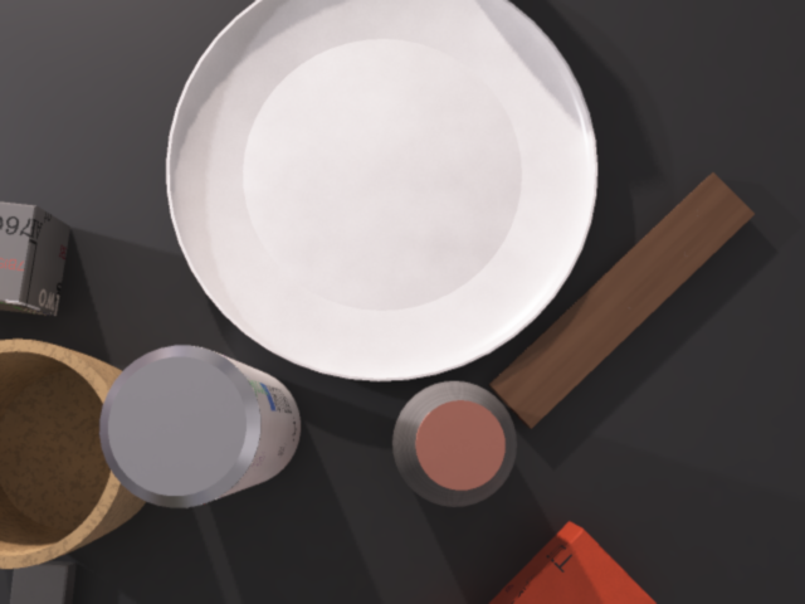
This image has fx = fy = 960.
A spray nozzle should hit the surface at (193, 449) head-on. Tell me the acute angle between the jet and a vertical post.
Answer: approximately 0°
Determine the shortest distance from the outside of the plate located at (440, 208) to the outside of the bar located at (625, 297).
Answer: approximately 1cm
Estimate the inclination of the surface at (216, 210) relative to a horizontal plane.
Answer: approximately 16°
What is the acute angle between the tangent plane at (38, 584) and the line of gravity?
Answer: approximately 90°
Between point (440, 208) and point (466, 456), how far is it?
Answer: approximately 16cm
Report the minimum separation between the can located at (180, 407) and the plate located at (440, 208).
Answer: approximately 1cm
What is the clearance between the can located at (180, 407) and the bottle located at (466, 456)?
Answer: approximately 4cm
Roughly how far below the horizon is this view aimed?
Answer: approximately 82°
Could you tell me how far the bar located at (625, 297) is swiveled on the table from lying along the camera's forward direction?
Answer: approximately 47°
